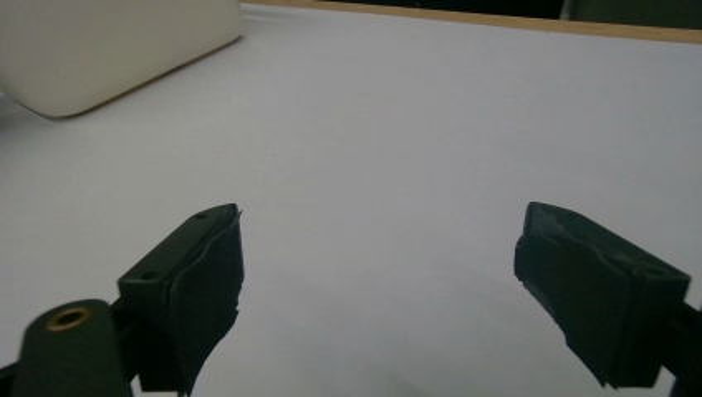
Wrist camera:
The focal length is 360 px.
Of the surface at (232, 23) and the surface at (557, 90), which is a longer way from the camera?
surface at (232, 23)

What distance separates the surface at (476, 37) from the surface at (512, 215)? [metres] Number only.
0.263

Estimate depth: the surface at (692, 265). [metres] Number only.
0.160

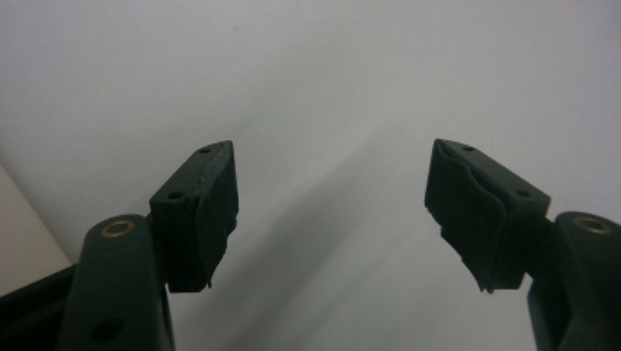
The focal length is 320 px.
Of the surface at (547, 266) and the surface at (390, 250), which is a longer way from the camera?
surface at (390, 250)

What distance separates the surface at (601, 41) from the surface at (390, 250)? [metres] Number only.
0.173

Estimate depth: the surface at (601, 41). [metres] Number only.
0.178

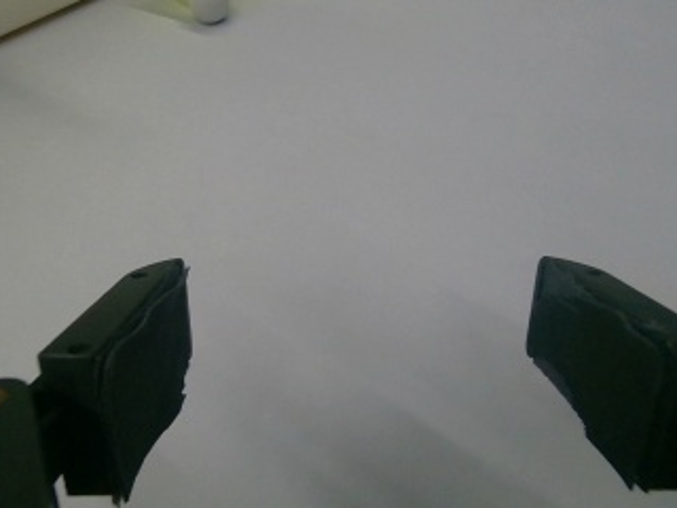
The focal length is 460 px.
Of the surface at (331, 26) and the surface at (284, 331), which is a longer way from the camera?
surface at (331, 26)

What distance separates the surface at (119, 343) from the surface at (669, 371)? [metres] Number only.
0.076

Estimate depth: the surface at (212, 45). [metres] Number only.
0.284

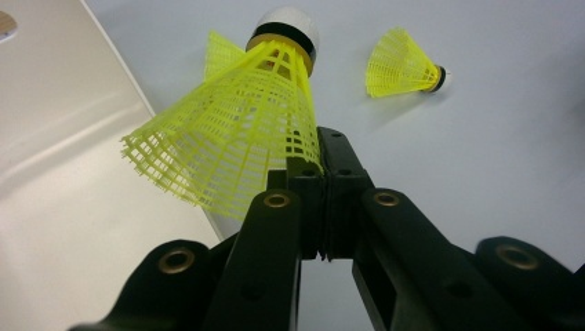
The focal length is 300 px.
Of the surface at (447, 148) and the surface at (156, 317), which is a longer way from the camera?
surface at (447, 148)

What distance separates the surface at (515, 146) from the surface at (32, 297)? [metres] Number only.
0.461

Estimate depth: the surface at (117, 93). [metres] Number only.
0.282

